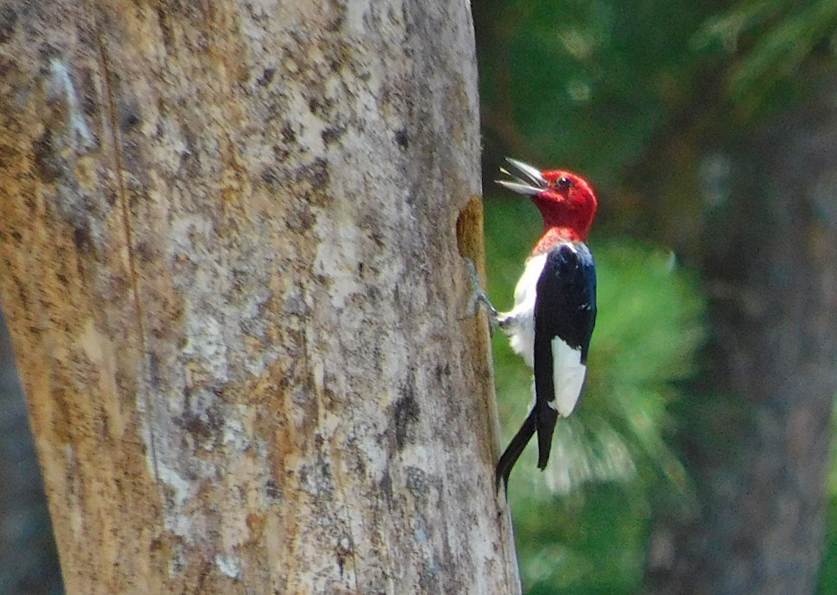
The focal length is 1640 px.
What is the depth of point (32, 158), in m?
0.81
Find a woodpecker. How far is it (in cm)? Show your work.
Location: (549, 304)
Edge pixels: (540, 468), (562, 171)
Size in the image = √((562 - 540)² + (468 - 171)²) = 298 px
Actual size ≈ 18.8 cm
Distance from the camera = focal length × actual size / size in the image = 1640 × 18.8 / 298 = 103.5 cm
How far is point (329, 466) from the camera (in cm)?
83.3
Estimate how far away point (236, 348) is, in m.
0.83
